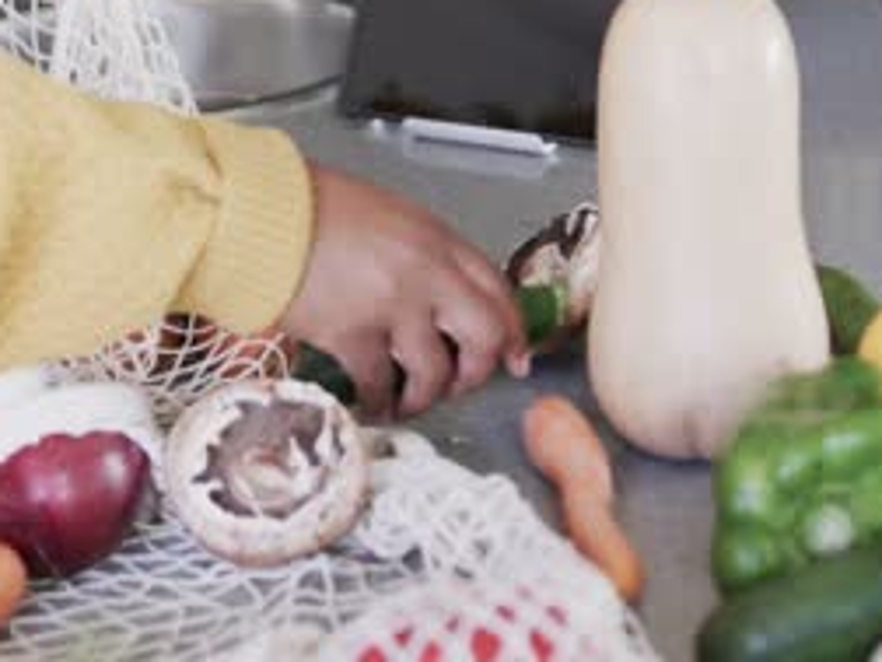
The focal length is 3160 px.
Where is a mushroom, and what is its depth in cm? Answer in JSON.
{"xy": [267, 471], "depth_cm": 124.6}
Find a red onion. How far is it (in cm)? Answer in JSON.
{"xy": [54, 502], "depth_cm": 126.4}
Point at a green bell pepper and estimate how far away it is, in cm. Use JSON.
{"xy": [820, 474], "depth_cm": 120.3}
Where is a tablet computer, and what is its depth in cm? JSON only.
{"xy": [498, 1], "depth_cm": 186.7}
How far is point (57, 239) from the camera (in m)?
1.207
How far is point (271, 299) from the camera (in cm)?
127.5
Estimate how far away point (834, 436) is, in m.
1.208
